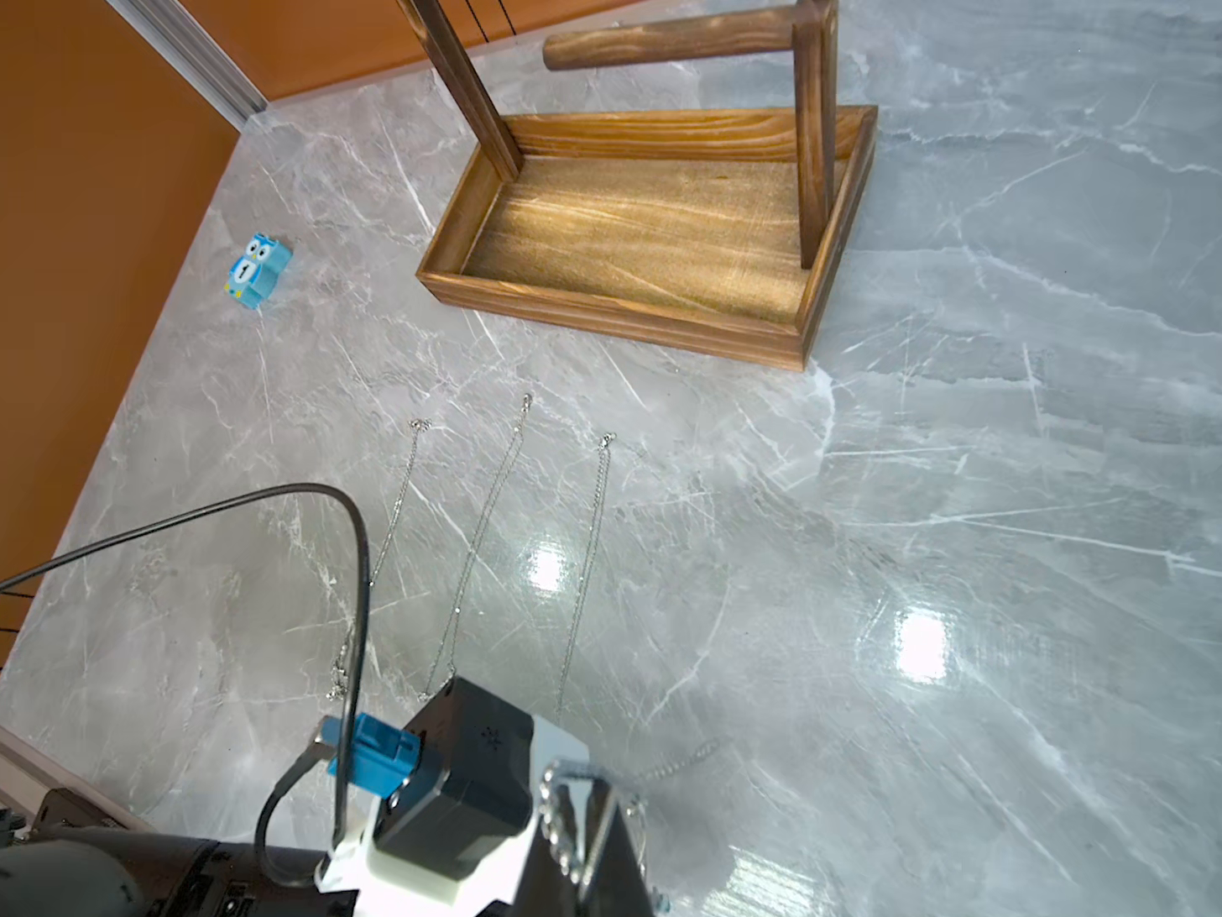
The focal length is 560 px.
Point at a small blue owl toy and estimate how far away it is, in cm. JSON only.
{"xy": [254, 275], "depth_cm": 58.0}
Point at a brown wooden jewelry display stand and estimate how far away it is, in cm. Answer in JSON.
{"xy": [639, 225], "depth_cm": 42.5}
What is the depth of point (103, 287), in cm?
65.1
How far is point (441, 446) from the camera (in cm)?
43.5
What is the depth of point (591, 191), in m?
0.456
